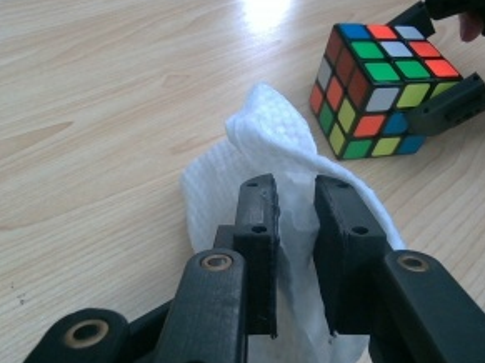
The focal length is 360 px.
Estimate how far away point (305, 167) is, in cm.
10.7
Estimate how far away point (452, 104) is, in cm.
18.5
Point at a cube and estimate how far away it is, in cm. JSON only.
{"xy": [385, 70], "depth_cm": 18.3}
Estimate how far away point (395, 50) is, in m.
0.196
